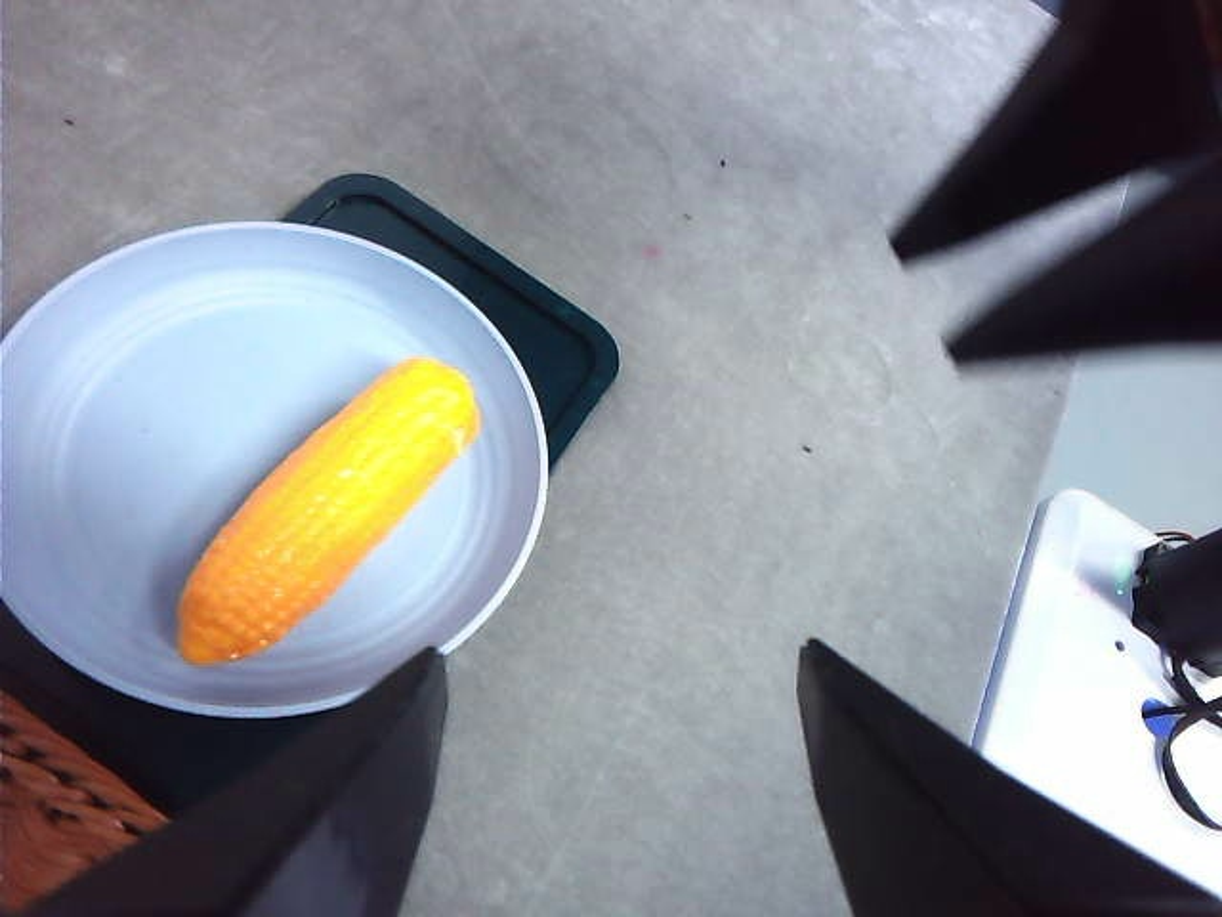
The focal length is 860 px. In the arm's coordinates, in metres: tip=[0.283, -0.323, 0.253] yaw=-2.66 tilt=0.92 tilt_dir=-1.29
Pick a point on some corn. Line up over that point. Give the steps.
Corn: at (350, 482)
Spot straight below the gripper: (466, 859)
Error right in the image ≈ -0.059 m
Error up in the image ≈ 0.119 m
Image right, in the arm's axes = (cos(yaw), sin(yaw)) = (cos(-2.66), sin(-2.66)) = (-0.886, -0.463)
Image up, in the arm's axes = (-sin(yaw), cos(yaw)) = (0.463, -0.886)
Move = error right * image right + error up * image up = -0.059 * (-0.886, -0.463) + 0.119 * (0.463, -0.886) = (0.107, -0.078) m
New position = tip + move = (0.283, -0.323) + (0.107, -0.078) = (0.390, -0.401) m
Length of the move = sqrt(0.107^2 + (-0.078)^2) = 0.132 m
Lined up already (within 0.02 m)? 0.132 >= 0.02, so no
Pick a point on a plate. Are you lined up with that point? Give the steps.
Plate: at (172, 371)
Spot straight below the gripper: (466, 859)
Error right in the image ≈ -0.136 m
Error up in the image ≈ 0.173 m
Image right, in the arm's axes = (cos(yaw), sin(yaw)) = (cos(-2.66), sin(-2.66)) = (-0.886, -0.463)
Image up, in the arm's axes = (-sin(yaw), cos(yaw)) = (0.463, -0.886)
Move = error right * image right + error up * image up = -0.136 * (-0.886, -0.463) + 0.173 * (0.463, -0.886) = (0.201, -0.090) m
New position = tip + move = (0.283, -0.323) + (0.201, -0.090) = (0.484, -0.413) m
Length of the move = sqrt(0.201^2 + (-0.090)^2) = 0.220 m
Lined up (within 0.02 m)? 0.220 >= 0.02, so no
